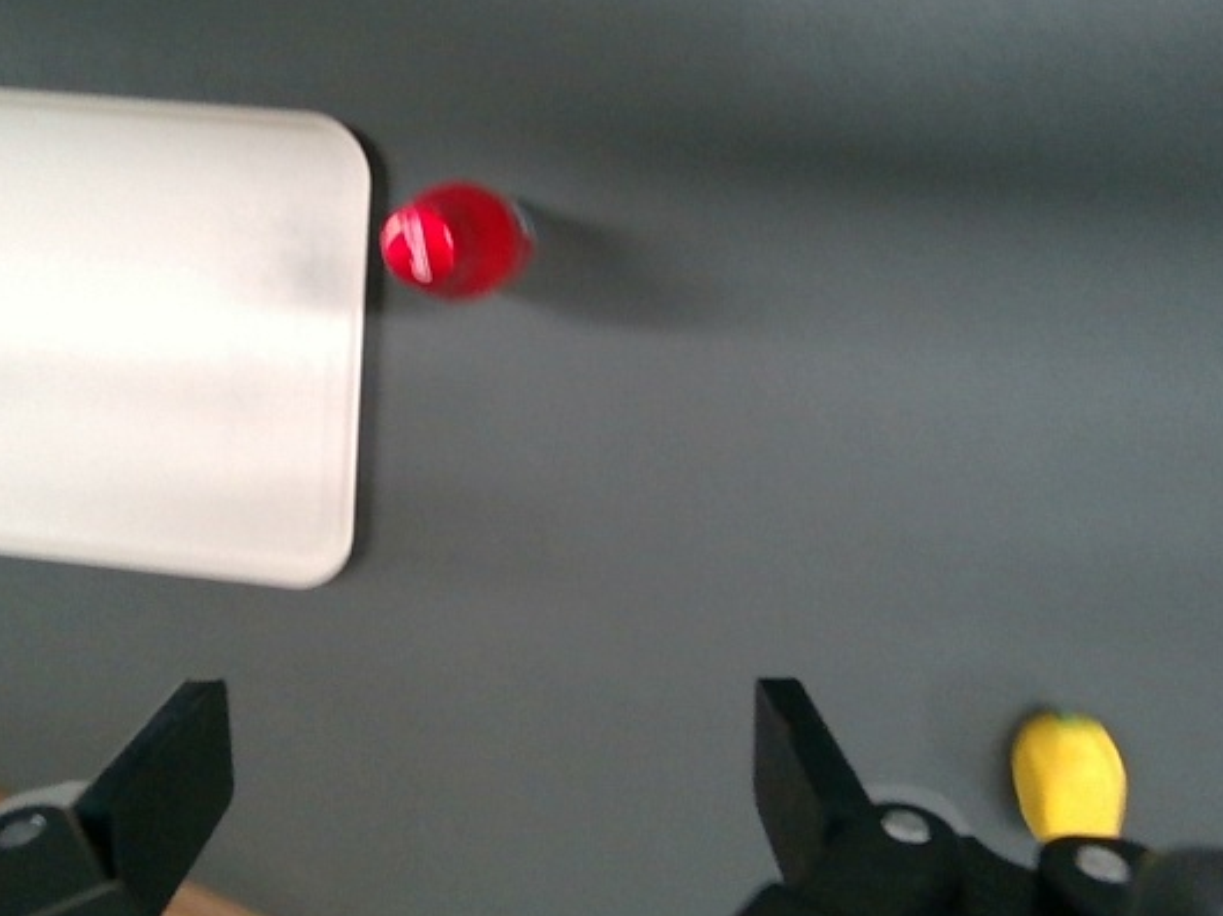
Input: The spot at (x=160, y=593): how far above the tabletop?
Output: approximately 0.0 centimeters
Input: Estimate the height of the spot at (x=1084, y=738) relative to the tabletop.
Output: approximately 2.1 centimeters
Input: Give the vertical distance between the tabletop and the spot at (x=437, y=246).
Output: approximately 17.5 centimeters
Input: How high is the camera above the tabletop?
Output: approximately 49.4 centimeters
